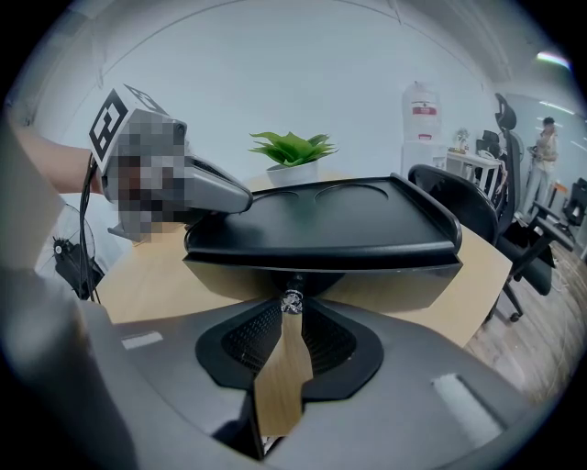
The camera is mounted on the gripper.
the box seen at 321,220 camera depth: 11.9 centimetres
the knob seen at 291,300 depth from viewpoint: 9.9 centimetres
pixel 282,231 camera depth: 11.5 centimetres
